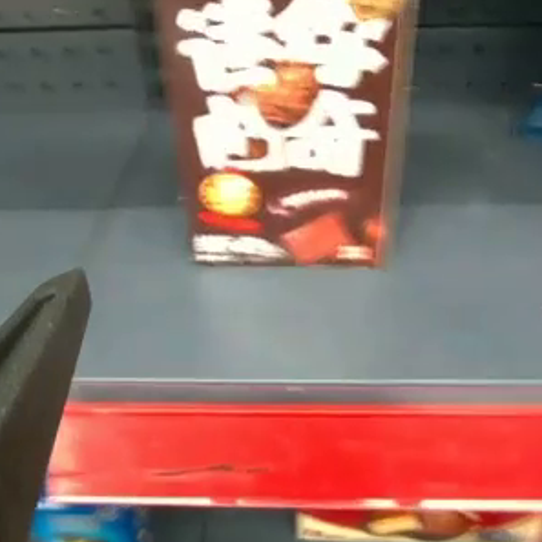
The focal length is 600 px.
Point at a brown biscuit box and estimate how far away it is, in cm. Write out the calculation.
Position in the image: (285, 52)
Edges: (176, 124), (404, 124)
Apparent size = 404 − 176 = 228 px
Physical size ≈ 9.3 cm
Depth = focal length × physical size ÷ apparent size = 600 × 9.3 ÷ 228 = 24.5 cm
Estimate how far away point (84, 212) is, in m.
0.34
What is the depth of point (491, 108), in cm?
44.4
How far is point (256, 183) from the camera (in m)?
0.26
